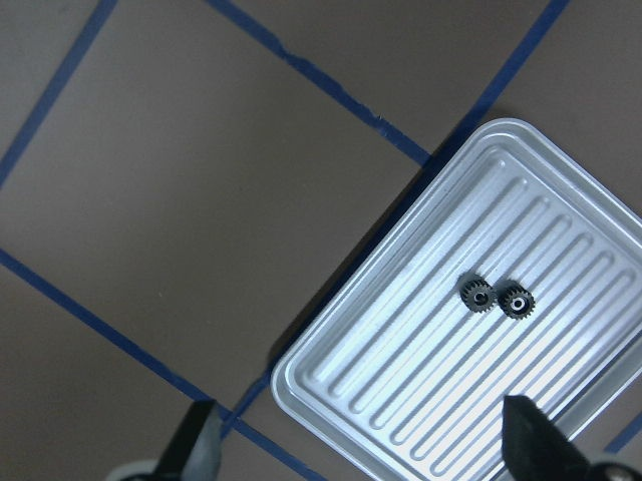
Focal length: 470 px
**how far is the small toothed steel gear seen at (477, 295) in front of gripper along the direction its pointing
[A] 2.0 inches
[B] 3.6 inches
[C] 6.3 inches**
C

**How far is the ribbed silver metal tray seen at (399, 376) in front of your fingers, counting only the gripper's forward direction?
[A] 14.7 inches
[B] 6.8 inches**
B

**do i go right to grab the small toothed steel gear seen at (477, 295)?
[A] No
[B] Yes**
B

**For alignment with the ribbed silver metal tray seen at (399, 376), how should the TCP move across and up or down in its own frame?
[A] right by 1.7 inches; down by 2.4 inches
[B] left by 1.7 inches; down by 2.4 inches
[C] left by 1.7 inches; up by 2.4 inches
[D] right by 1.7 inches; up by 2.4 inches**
A

